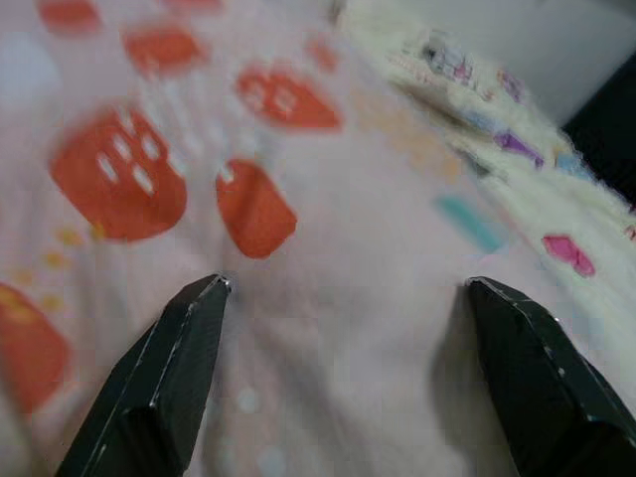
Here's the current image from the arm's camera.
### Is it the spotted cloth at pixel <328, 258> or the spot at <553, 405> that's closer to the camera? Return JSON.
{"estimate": "spot at <553, 405>"}

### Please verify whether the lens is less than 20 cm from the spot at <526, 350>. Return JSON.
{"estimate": true}

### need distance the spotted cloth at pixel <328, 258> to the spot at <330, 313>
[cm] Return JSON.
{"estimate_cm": 1.5}

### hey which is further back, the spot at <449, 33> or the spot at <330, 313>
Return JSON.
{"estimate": "spot at <449, 33>"}

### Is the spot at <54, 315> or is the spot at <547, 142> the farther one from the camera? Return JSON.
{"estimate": "spot at <547, 142>"}

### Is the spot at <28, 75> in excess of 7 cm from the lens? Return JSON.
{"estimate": true}

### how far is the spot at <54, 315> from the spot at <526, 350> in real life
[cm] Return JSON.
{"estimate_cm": 11.5}

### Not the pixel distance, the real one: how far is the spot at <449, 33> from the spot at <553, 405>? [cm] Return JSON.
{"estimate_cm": 102.1}

